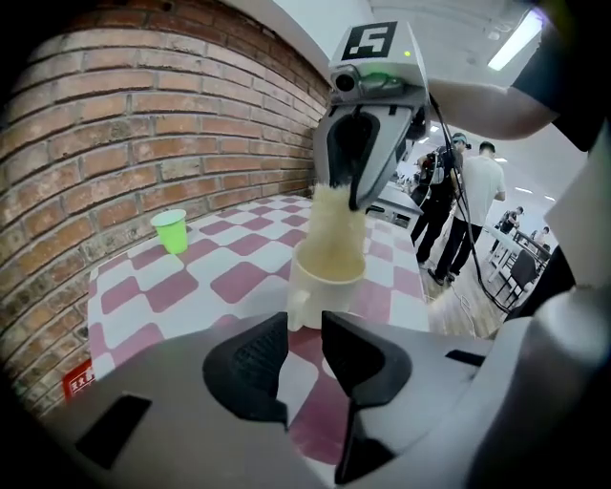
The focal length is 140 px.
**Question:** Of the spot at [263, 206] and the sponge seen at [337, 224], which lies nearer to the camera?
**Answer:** The sponge seen at [337, 224].

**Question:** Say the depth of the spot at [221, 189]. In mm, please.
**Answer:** ~433 millimetres.

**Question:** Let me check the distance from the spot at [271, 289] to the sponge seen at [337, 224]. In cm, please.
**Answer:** ~15.4 centimetres.

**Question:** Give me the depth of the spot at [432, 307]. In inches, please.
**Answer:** ~44.9 inches.

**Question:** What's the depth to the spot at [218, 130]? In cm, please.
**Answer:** ~33.3 centimetres.

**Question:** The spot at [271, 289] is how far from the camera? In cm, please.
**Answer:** ~22.2 centimetres.

